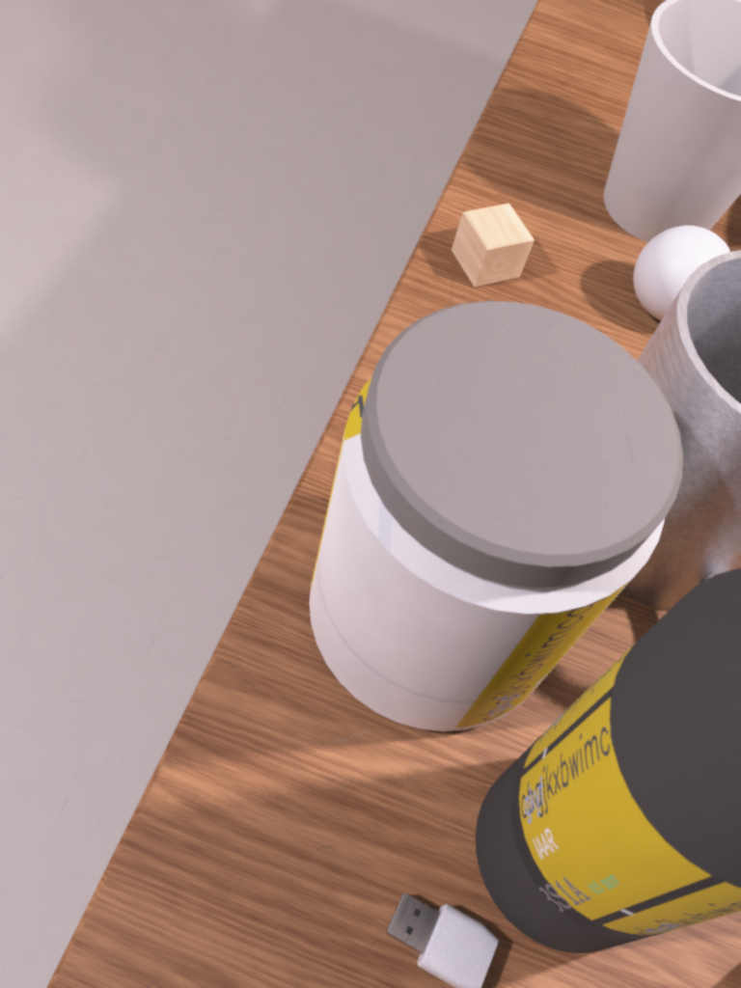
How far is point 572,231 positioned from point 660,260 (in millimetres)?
65

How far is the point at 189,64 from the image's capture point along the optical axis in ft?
4.834

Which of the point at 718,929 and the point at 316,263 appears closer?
the point at 718,929

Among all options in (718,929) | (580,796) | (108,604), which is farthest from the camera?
(108,604)

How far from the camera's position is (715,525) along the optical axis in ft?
0.962

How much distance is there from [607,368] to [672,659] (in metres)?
0.094

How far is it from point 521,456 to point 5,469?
93.5cm

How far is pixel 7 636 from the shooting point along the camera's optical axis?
93.9 cm

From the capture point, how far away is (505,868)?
262 millimetres

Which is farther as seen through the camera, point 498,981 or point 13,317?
point 13,317

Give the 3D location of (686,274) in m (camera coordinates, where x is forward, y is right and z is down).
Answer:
(0.390, 0.135, -0.093)

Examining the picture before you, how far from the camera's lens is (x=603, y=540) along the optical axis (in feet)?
0.693

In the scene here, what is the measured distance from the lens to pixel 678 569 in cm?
31.8

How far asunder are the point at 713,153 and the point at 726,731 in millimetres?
316

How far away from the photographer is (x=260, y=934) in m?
0.265

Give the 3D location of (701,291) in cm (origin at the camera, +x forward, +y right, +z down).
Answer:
(30.0, 10.8, -6.6)

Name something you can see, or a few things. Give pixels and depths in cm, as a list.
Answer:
- block (492, 244): 39.8 cm
- jar (486, 509): 21.1 cm

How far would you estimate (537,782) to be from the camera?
23.4cm
